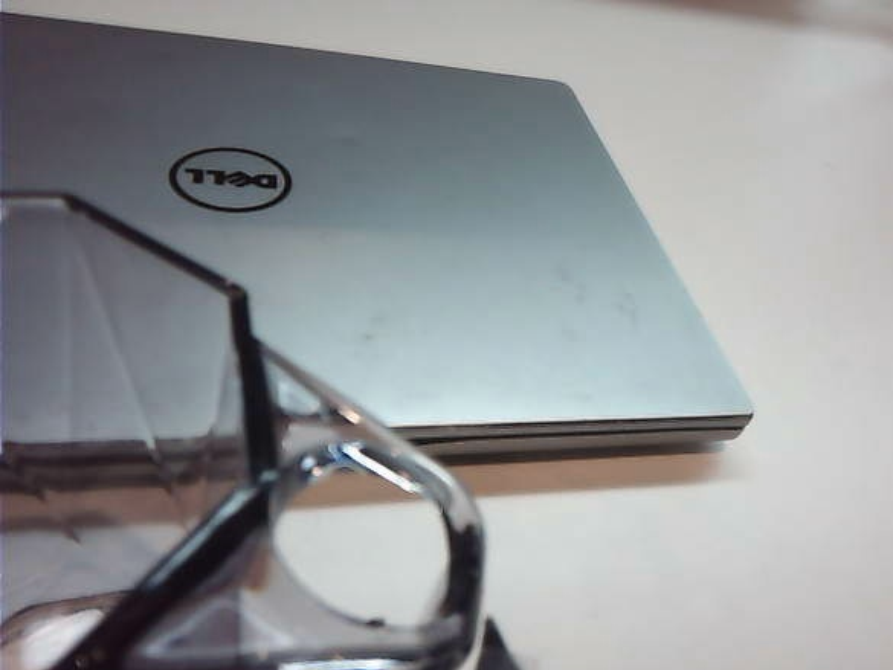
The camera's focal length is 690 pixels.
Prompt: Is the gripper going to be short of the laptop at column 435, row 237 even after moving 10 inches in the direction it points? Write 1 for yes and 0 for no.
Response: 0

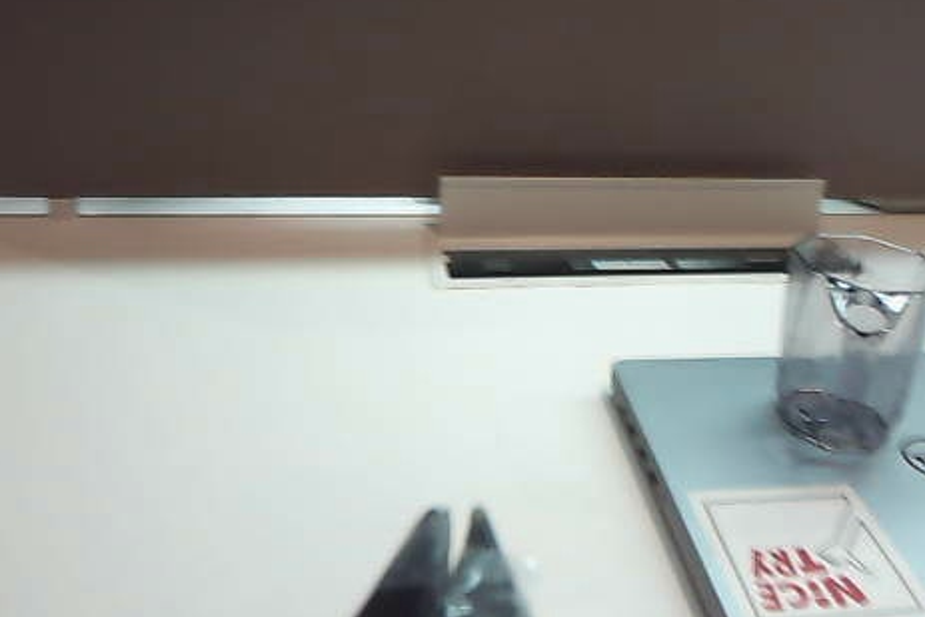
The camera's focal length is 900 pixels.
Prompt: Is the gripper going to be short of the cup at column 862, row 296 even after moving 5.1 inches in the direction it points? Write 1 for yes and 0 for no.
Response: 1

